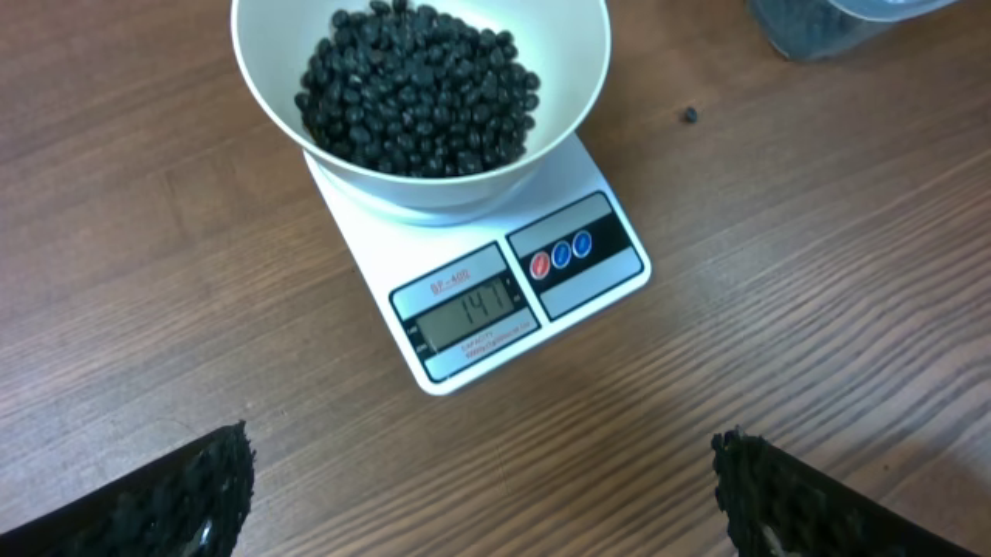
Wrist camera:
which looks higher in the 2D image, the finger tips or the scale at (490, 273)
the scale at (490, 273)
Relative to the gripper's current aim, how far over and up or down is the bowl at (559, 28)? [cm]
right: 3.3 cm, up: 7.5 cm
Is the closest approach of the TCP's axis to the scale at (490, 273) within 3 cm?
nope
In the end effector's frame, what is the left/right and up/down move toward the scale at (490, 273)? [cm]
left: 0.4 cm, down: 4.8 cm
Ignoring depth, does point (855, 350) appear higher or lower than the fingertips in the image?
higher
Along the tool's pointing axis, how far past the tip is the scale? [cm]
about 18.2 cm
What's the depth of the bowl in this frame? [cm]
about 26.8 cm
